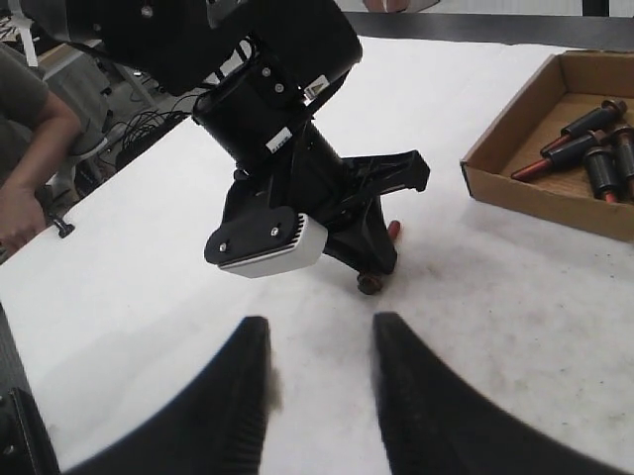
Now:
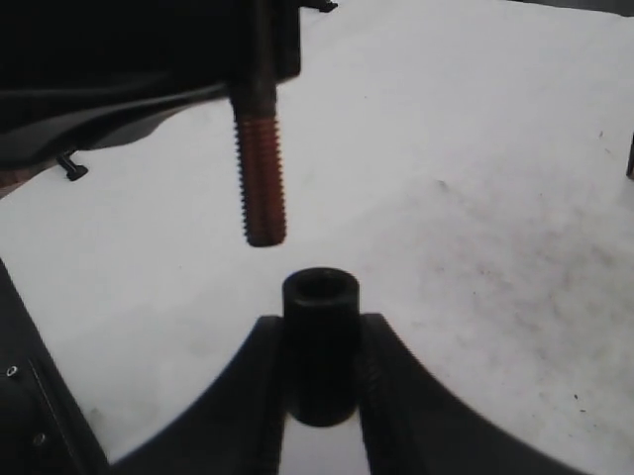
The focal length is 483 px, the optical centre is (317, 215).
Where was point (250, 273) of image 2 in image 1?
[179, 306]
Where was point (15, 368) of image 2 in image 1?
[0, 398]
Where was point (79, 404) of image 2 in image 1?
[45, 422]
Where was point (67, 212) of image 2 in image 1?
[55, 264]
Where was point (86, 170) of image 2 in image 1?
[73, 228]
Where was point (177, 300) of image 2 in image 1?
[124, 333]
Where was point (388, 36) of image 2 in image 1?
hidden
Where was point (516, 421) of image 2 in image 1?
[347, 413]
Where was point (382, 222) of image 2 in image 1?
hidden
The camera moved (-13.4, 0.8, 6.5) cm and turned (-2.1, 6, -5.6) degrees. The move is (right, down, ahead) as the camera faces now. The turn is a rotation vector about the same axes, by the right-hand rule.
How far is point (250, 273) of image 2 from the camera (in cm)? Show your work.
Same point in image 1: (179, 306)
Lens distortion: small
Without the rotation = (179, 306) rotated by (2.1, -6, 5.6) degrees = (116, 274)
Parallax in x = 116 - 250 = -134 px
Pixels from centre = 116 - 317 = -201 px
Depth = (focal length * move right - pixels from centre * move ahead) / parallax = (483 * (-13.4) - (-201) * 6.5) / (-134) = (-6472.2 - (-1306.5)) / (-134) = -5165.7 / (-134) = 38.5 cm
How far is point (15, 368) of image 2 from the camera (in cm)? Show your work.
Same point in image 1: (0, 398)
Lens distortion: small
Without the rotation = (0, 398) rotated by (2.1, -6, 5.6) degrees = (-90, 356)
Parallax in x = -90 - 15 = -105 px
Pixels from centre = -90 - 317 = -407 px
Depth = (focal length * move right - pixels from centre * move ahead) / parallax = (483 * (-13.4) - (-407) * 6.5) / (-105) = (-6472.2 - (-2645.5)) / (-105) = -3826.7 / (-105) = 36.4 cm
